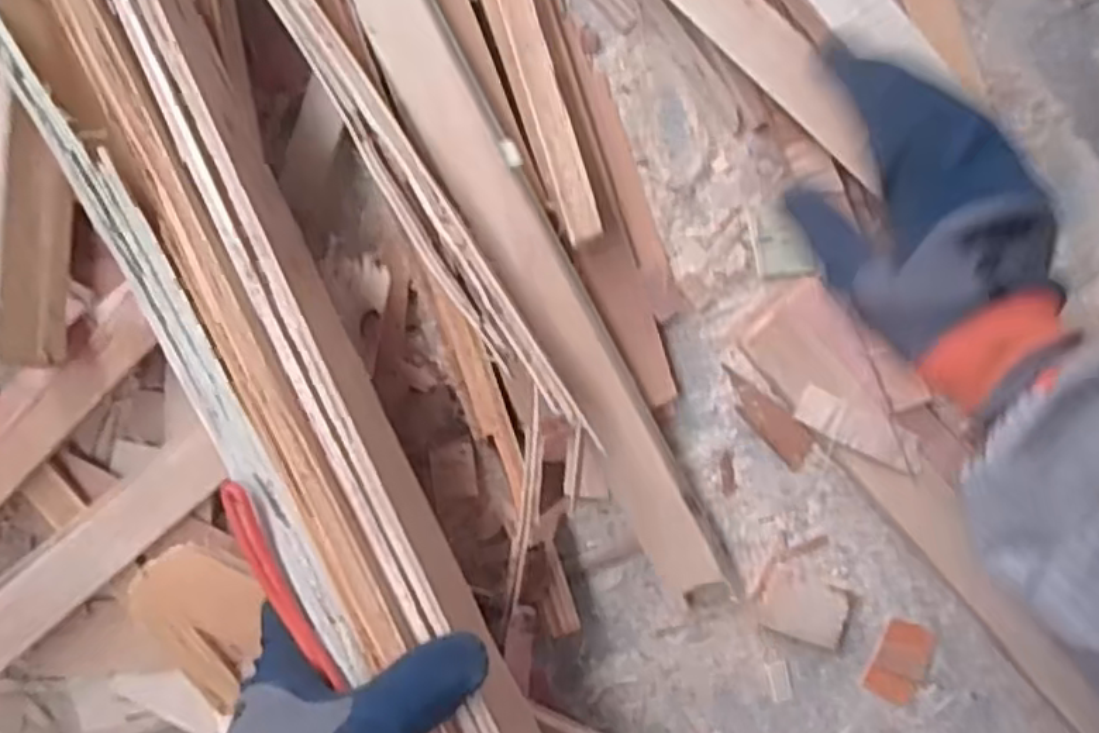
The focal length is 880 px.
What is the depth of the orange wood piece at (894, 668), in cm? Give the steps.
Edge pixels: (919, 624), (885, 701)
Real span ≈ 4.9 cm
Apparent span = sqrt((919 - 885)^2 + (701 - 624)^2) = 84 px
Depth = focal length * real span / apparent span = 880 * 4.9 / 84 = 51.3 cm
